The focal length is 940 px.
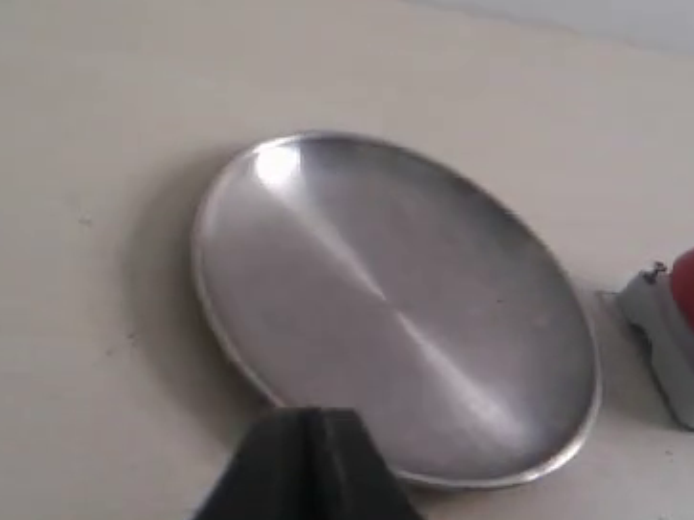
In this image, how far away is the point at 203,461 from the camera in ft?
1.129

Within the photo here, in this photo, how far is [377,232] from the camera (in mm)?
462

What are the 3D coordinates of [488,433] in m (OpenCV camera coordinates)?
(0.059, 0.072, 0.401)

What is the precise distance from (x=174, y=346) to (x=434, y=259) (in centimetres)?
15.0

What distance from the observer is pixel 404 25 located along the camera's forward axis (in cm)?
61.4

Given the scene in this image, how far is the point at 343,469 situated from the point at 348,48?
49.5cm

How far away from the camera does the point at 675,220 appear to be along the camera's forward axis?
22.83 inches

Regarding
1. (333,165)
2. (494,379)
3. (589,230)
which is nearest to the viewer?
(494,379)

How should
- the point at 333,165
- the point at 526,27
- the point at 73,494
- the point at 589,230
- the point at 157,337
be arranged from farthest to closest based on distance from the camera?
the point at 526,27
the point at 589,230
the point at 333,165
the point at 157,337
the point at 73,494

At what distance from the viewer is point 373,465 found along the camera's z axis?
101 mm

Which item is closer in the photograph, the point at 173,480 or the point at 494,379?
the point at 173,480

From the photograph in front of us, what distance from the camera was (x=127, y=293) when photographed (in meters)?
0.381

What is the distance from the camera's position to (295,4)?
580 millimetres

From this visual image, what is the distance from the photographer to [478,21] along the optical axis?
2.161 ft

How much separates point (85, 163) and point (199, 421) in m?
0.138

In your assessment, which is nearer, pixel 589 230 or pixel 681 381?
pixel 681 381

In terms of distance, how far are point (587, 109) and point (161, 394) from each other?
0.390 meters

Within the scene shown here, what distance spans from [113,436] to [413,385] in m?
0.133

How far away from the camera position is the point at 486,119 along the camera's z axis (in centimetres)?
57.5

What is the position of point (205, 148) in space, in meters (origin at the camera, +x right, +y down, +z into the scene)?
(-0.070, -0.055, 0.458)

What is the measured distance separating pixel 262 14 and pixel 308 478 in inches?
19.44

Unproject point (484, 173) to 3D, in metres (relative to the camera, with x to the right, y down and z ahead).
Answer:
(0.078, -0.049, 0.536)
